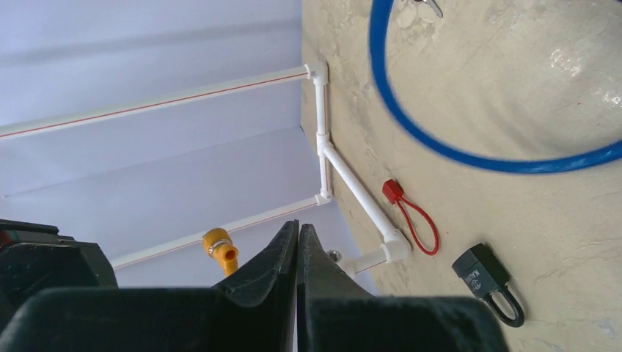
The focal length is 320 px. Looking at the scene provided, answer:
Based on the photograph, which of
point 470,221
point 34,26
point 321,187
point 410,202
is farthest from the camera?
point 321,187

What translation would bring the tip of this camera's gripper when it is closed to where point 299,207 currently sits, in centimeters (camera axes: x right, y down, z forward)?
(-3.9, 5.9, 75.6)

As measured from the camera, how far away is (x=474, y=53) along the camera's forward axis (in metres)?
0.31

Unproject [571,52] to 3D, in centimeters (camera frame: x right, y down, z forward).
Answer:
(18.6, -9.2, 22.7)

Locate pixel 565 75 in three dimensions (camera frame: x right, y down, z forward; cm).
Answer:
(18.8, -7.8, 23.5)

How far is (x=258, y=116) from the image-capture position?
1.02 meters

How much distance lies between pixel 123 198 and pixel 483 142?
3.096 feet

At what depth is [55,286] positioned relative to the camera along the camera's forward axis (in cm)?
17.4

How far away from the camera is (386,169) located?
558 millimetres

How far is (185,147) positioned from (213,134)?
0.10m

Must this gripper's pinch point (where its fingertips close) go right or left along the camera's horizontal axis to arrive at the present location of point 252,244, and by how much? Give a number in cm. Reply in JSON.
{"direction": "left", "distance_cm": 16.4}

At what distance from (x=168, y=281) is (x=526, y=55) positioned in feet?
2.78

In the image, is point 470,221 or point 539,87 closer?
point 539,87

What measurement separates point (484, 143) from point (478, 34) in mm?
107

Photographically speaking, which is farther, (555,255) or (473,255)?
(473,255)

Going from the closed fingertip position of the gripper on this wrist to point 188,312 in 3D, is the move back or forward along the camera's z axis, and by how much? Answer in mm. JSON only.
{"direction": "back", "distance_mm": 111}

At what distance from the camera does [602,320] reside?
0.26 metres

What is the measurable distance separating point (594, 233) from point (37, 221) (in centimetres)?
115.5

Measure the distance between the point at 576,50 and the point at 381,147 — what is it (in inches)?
13.43

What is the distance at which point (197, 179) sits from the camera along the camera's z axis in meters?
0.97

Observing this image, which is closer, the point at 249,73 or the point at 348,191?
the point at 348,191

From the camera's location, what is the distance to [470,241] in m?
0.39

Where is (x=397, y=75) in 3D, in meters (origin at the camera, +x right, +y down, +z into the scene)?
(0.115, -0.146, 0.443)

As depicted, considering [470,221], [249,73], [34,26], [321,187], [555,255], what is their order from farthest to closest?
[321,187]
[249,73]
[34,26]
[470,221]
[555,255]

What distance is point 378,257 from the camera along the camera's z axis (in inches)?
20.42

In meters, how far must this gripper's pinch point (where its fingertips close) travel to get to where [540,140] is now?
0.24

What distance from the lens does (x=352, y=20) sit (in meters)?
0.53
